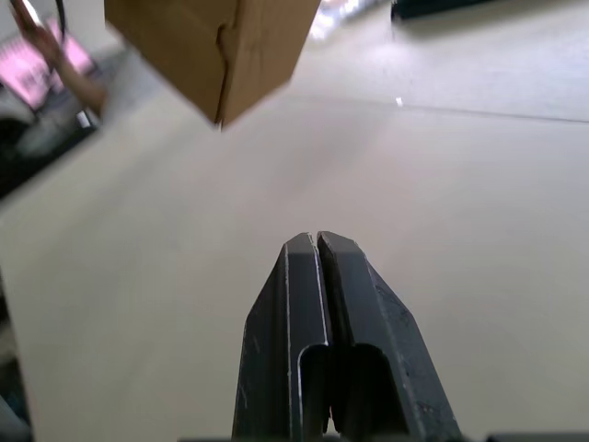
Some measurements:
In this image, which is closer: the spot at pixel <385, 73> or the spot at pixel <386, 28>?
The spot at pixel <385, 73>.
What depth does the camera see the spot at pixel <400, 35> at?
44.2 cm.
Estimate how far from the lens the spot at pixel <409, 332> is.
6.5 cm.
What is the depth value of the spot at pixel <317, 299>?
6.6 cm.
